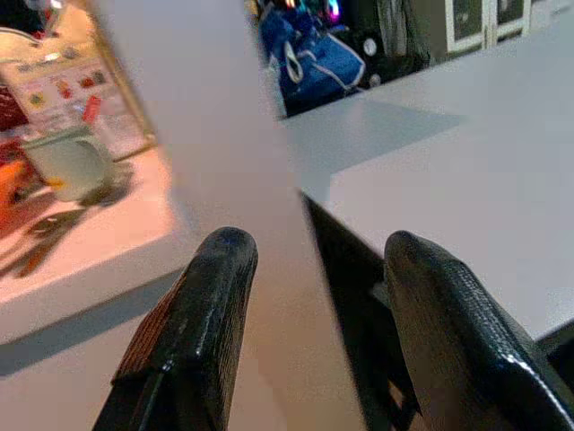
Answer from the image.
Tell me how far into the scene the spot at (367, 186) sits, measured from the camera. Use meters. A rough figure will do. 0.44 meters.
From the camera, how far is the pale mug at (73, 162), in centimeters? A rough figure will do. 43 centimeters.
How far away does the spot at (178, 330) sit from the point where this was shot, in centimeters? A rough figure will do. 6 centimeters.
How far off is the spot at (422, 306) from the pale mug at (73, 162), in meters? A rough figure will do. 0.46 meters.
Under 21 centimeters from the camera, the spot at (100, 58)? No.
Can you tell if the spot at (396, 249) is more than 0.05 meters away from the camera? Yes.
